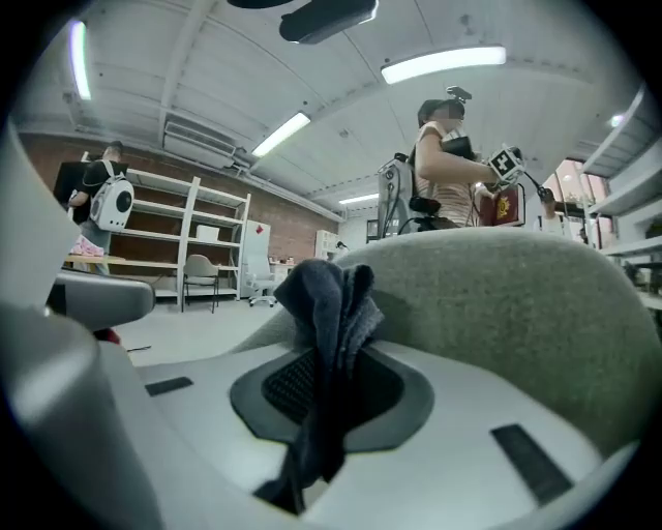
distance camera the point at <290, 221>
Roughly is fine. 169 inches.
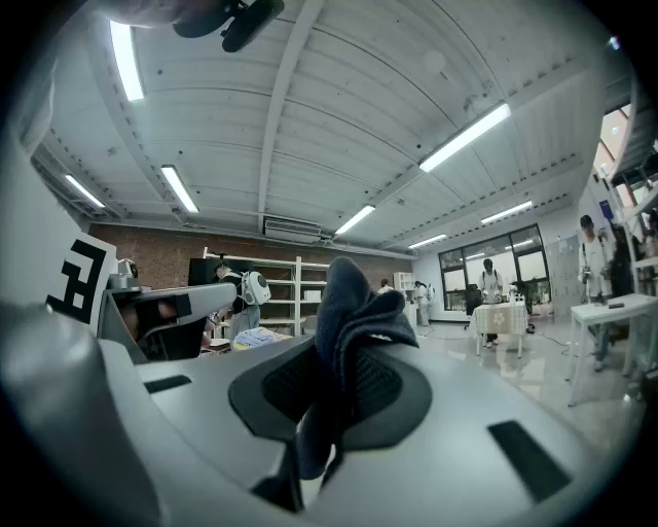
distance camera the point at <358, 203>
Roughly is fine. 117 inches.
